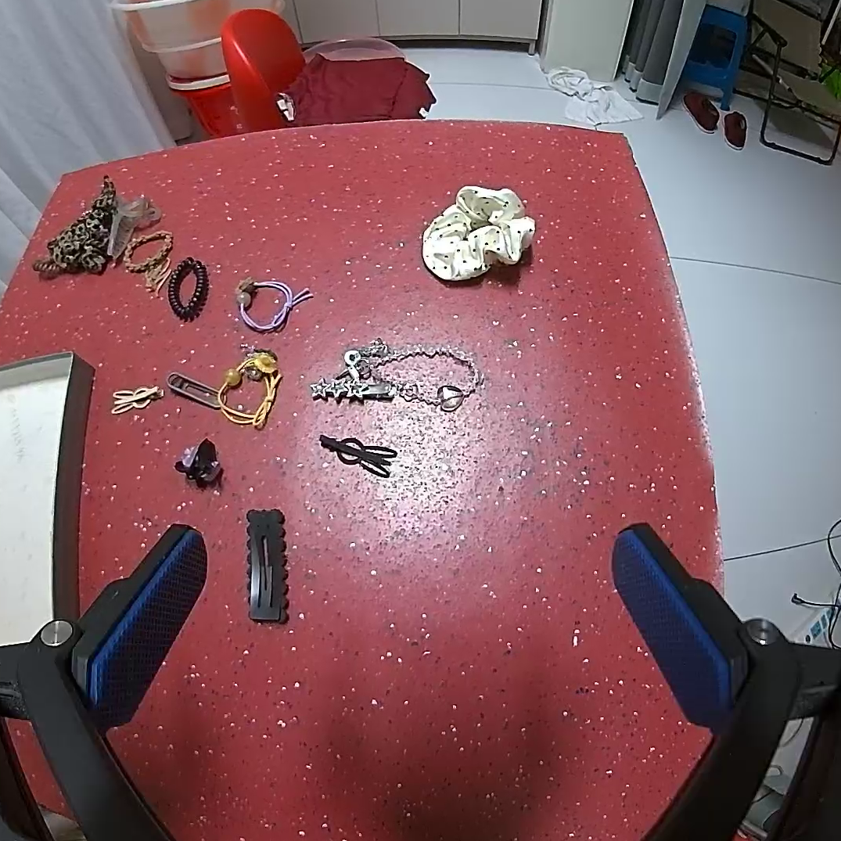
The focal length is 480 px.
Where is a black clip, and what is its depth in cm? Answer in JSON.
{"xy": [265, 527], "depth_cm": 31.9}
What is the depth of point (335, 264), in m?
0.408
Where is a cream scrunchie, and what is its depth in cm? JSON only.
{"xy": [487, 227], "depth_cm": 36.6}
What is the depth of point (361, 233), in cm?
42.0
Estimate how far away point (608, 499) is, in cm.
32.0
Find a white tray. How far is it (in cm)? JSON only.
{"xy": [13, 436], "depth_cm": 35.8}
